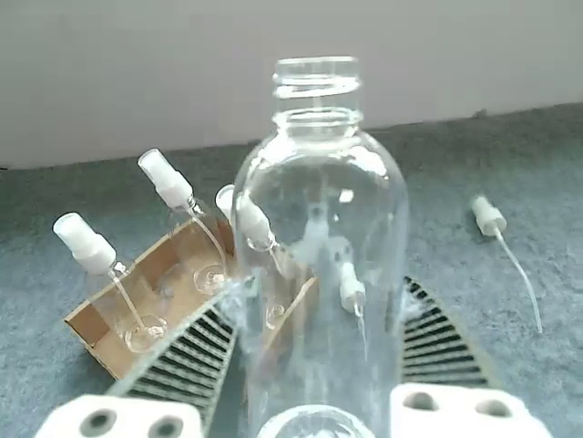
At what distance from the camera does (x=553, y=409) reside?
274mm

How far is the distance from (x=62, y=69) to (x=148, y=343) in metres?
0.34

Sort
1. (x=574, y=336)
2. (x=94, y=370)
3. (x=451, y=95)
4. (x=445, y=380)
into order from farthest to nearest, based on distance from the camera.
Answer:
(x=451, y=95) → (x=94, y=370) → (x=574, y=336) → (x=445, y=380)

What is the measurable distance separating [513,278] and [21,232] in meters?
0.50

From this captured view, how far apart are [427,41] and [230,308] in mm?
454

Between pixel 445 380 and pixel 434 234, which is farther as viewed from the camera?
pixel 434 234

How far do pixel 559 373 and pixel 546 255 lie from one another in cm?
10.2

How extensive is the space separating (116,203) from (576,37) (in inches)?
21.84

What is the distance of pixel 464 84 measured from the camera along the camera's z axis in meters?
0.51

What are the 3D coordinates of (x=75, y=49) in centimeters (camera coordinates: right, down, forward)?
(-24.4, -19.0, 46.5)

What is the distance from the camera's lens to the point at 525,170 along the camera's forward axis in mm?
417

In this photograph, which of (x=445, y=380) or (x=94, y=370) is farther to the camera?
(x=94, y=370)

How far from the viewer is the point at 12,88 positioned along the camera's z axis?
0.50 meters

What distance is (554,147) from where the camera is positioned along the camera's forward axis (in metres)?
0.43

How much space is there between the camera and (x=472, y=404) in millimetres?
74

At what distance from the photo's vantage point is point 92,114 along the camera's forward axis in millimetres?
530

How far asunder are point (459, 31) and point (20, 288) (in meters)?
0.53

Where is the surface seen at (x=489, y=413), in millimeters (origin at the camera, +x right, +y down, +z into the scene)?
(36, 35, 75)

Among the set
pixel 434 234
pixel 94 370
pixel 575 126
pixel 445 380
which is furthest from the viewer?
pixel 575 126

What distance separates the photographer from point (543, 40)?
46.6 cm

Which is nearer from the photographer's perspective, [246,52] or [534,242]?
[534,242]

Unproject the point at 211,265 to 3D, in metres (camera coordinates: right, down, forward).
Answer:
(-0.072, 0.043, 0.376)

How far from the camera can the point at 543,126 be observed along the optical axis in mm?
456
